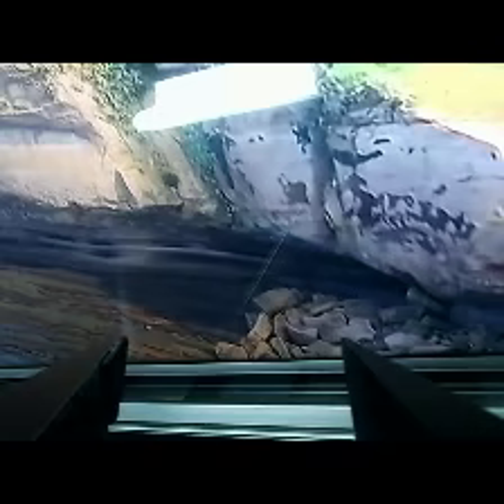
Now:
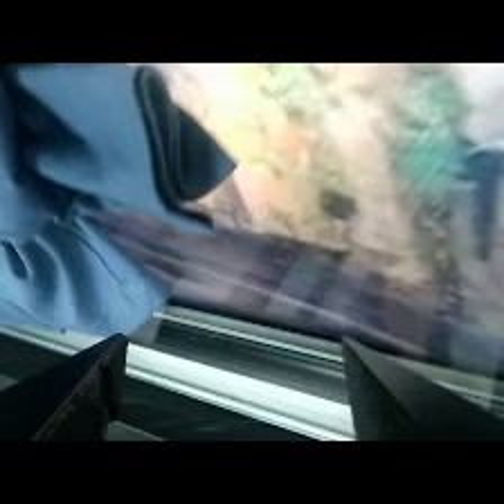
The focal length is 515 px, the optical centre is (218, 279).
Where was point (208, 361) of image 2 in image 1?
[186, 400]
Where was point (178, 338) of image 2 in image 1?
[164, 388]
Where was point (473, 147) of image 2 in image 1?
[286, 234]
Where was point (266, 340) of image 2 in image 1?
[220, 372]
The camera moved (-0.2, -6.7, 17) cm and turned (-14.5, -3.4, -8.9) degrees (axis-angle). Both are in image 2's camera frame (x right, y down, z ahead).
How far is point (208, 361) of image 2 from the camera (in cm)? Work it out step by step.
Same point in image 1: (186, 400)
Lens distortion: small
Without the rotation = (186, 400) rotated by (14.5, 3.4, 8.9) degrees = (209, 264)
Disparity in y = 264 - 361 = -97 px
Pixels from centre = 264 - 279 = -15 px
Depth = (focal length * move down - pixels from centre * move ahead) / disparity = (515 * (-6.7) - (-15) * 17) / (-97) = (-3450.5 - (-255)) / (-97) = -3195.5 / (-97) = 32.9 cm
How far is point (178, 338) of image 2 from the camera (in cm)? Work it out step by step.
Same point in image 1: (164, 388)
Lens distortion: small
Without the rotation = (164, 388) rotated by (14.5, 3.4, 8.9) degrees = (190, 249)
Disparity in y = 249 - 338 = -89 px
Pixels from centre = 249 - 279 = -30 px
Depth = (focal length * move down - pixels from centre * move ahead) / disparity = (515 * (-6.7) - (-30) * 17) / (-89) = (-3450.5 - (-510)) / (-89) = -2940.5 / (-89) = 33.0 cm
